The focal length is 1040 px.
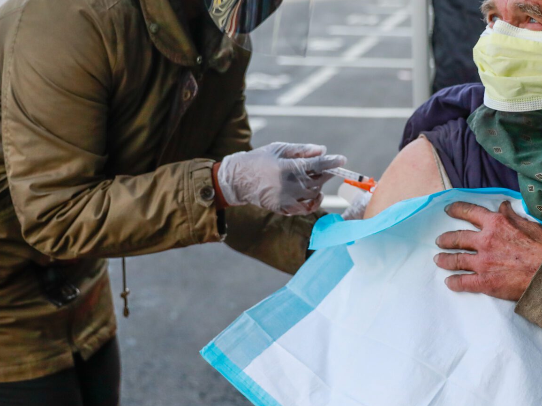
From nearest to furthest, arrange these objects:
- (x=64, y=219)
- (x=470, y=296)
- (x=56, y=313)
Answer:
(x=470, y=296)
(x=64, y=219)
(x=56, y=313)

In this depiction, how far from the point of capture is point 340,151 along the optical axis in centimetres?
749

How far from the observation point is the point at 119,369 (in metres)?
2.61

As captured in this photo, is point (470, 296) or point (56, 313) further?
point (56, 313)

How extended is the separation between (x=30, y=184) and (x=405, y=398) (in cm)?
83

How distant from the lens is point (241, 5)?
2.20m

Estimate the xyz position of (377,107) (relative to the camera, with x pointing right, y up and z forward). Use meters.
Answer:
(0.93, 0.83, 9.05)

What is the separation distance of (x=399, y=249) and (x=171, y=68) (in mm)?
752

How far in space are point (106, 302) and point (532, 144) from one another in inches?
48.4

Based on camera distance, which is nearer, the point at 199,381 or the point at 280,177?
the point at 280,177

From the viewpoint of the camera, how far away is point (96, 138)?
2013 millimetres

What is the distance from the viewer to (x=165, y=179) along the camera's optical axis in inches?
77.8

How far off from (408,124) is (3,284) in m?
0.93

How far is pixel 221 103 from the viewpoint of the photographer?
8.18ft

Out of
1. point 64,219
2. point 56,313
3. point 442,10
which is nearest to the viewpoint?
point 64,219

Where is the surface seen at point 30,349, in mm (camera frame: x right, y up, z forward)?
(-508, -310, 2270)

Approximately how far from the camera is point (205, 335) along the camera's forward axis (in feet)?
15.2

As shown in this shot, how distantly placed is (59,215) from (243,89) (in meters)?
0.83

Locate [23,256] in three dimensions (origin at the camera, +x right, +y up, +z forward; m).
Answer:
(-0.52, -0.11, 2.25)

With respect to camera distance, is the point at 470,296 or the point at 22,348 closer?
the point at 470,296

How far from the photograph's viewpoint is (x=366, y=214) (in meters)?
1.80

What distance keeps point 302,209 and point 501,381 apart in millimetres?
677

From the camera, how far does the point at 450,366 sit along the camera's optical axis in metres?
1.57
